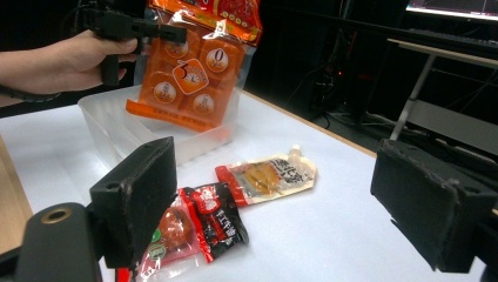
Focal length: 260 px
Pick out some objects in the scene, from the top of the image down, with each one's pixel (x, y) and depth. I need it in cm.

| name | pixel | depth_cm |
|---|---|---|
| clear plastic bin | [115, 133] | 44.6 |
| clear spouted food pouch | [275, 176] | 39.6 |
| red snack packet | [174, 240] | 28.3 |

